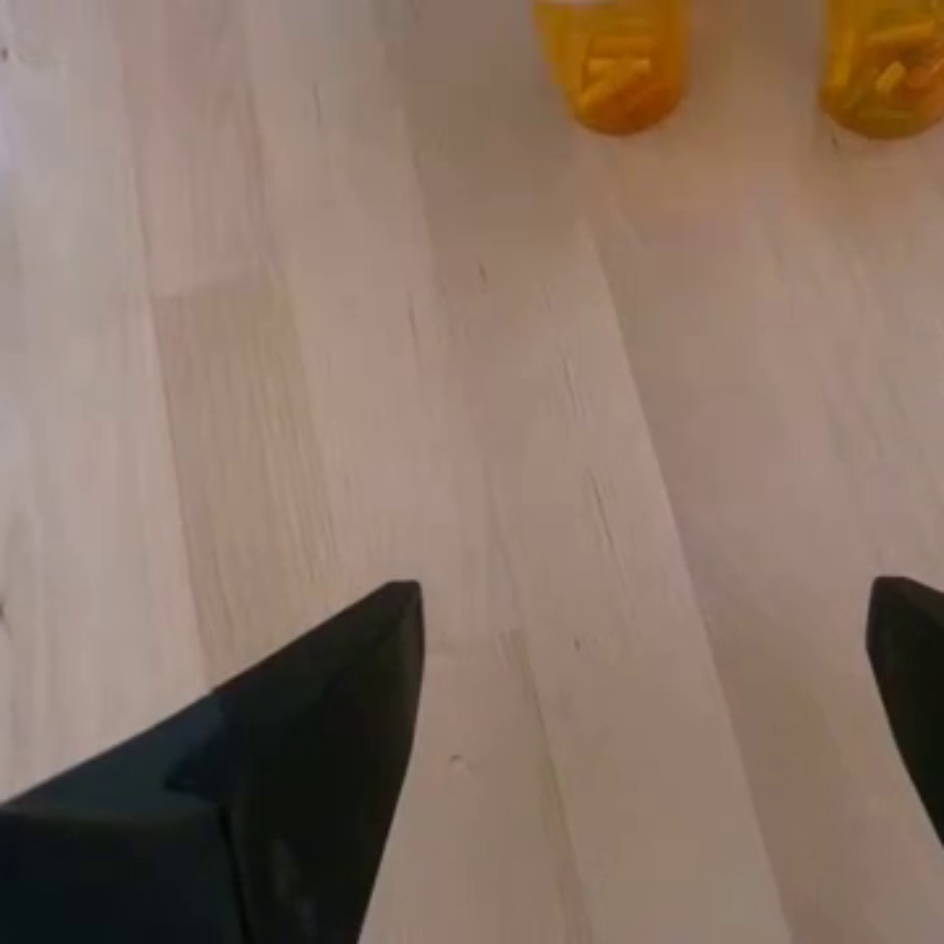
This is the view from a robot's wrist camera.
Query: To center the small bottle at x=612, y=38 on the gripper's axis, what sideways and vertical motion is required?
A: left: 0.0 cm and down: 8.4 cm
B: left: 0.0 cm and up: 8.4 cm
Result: B
